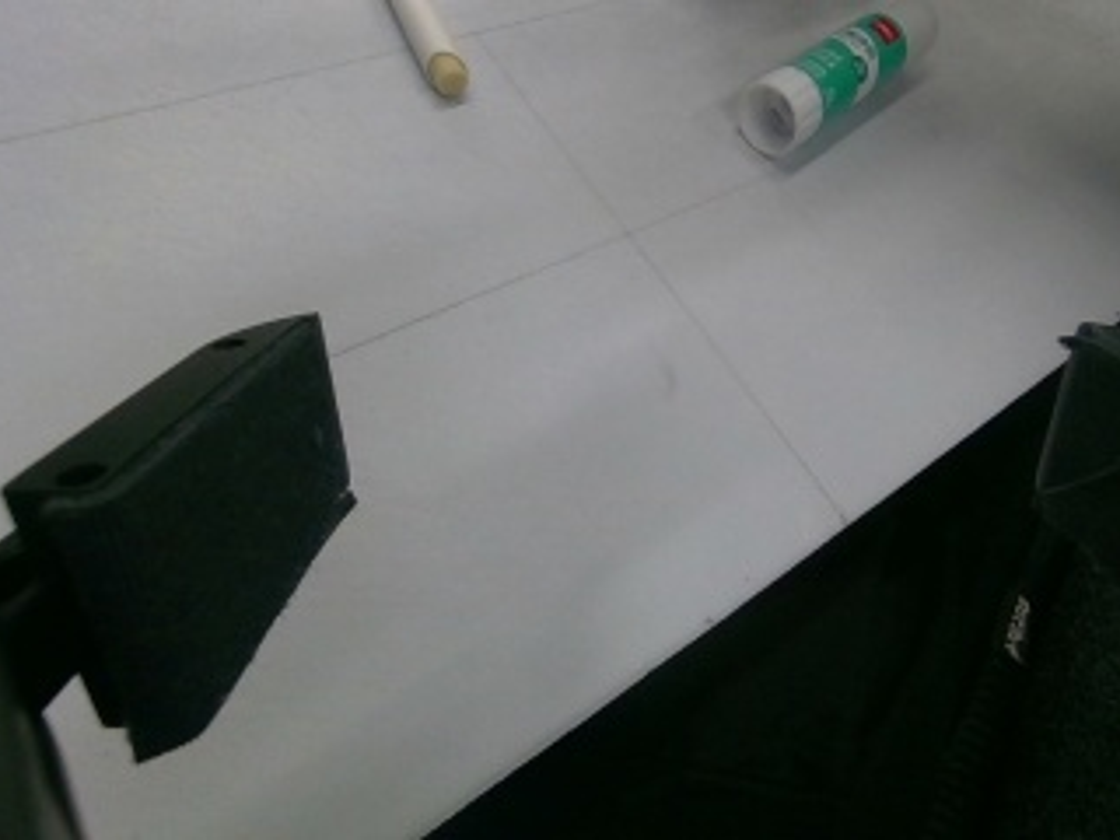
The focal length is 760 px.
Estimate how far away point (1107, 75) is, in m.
0.34
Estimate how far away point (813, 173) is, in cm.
26.6
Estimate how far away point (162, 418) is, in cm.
6.8
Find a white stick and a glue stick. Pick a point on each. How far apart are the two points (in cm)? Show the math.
White stick: pixel (442, 61), depth ≈ 23.0 cm
Glue stick: pixel (817, 85), depth ≈ 24.9 cm
Difference across the image ≈ 11.8 cm
Depth difference = 24.9 − 23.0 = 1.9 cm
Distance = √(difference across the image² + depth difference²) = √(11.8² + 1.9²) = 12.0 cm
